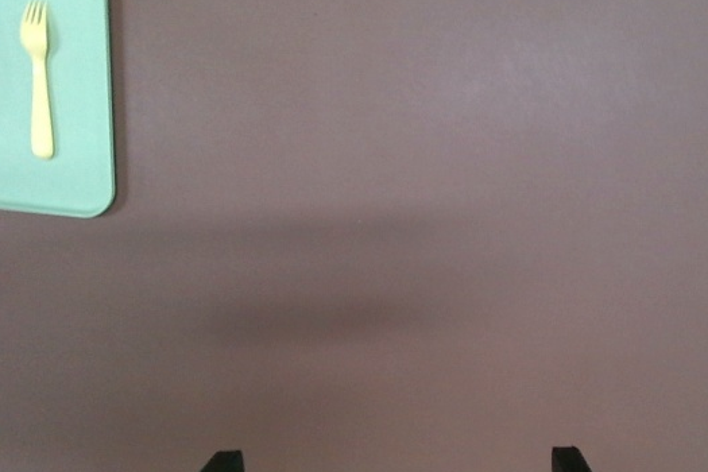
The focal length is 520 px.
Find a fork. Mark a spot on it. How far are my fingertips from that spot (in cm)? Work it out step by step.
Where the fingertips would meet: pixel (399, 455), depth ≈ 16.4 cm
Fork: pixel (39, 76), depth ≈ 54.5 cm
Forward = object depth − fingertip depth = 54.5 − 16.4 = 38.1 cm
Right of the fingertips ≈ -40.4 cm
Down from the fingertips ≈ -25.9 cm
Total distance = √(forward² + right² + down²) = √(38.1² + (-40.4)² + (-25.9)²) = 61.3 cm
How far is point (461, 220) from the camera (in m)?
0.562
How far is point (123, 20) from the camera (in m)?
0.531
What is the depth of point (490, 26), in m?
0.518
